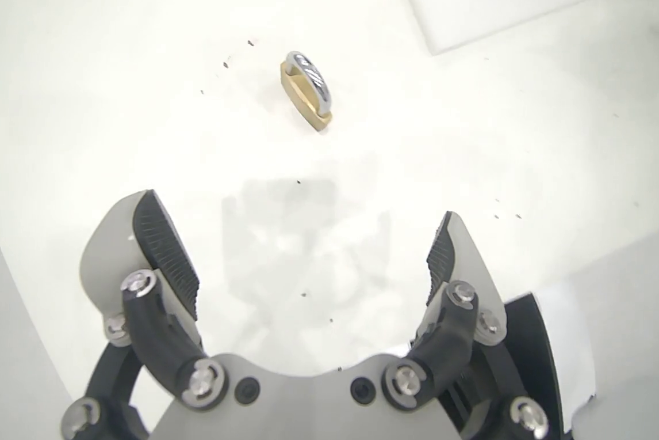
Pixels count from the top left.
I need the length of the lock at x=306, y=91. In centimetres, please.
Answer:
My estimate is 5.0 centimetres.
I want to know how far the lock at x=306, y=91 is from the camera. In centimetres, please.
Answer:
Approximately 17.8 centimetres.
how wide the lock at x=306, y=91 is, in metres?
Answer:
0.025 metres or so.
